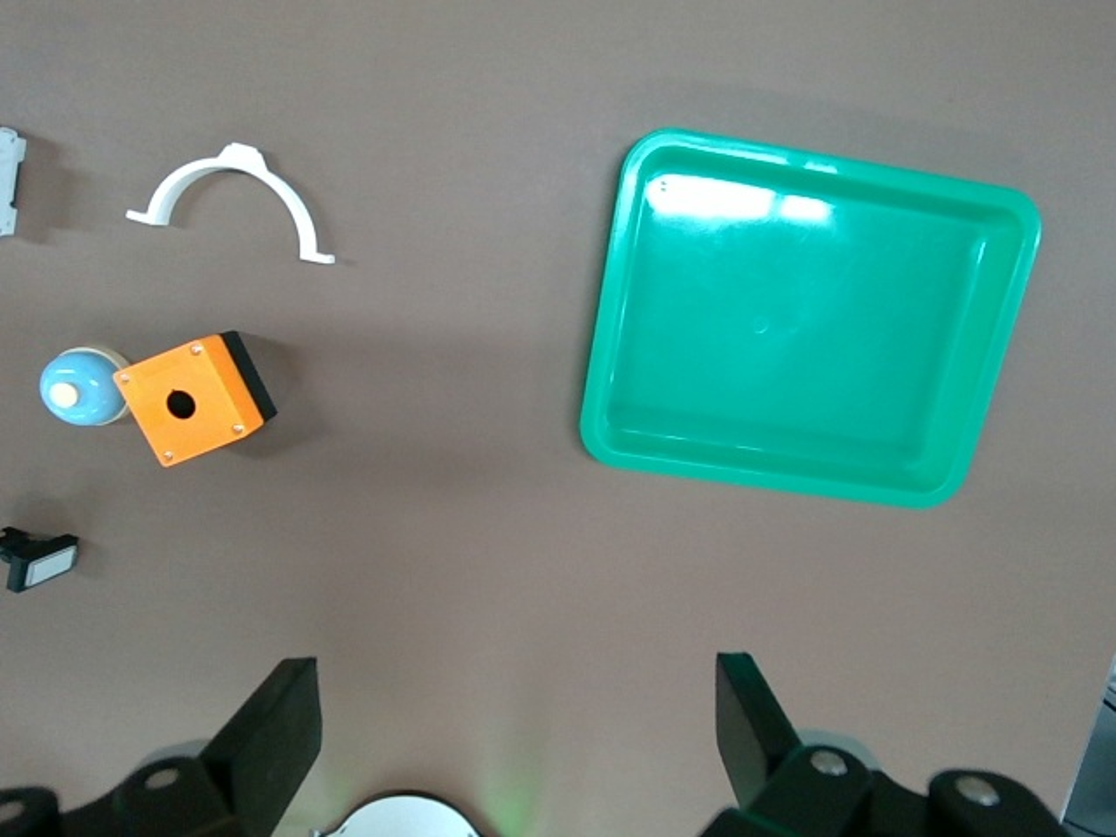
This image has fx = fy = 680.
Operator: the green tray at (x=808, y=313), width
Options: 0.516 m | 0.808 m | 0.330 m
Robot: 0.330 m
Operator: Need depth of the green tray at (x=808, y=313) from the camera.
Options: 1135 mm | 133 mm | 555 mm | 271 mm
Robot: 555 mm
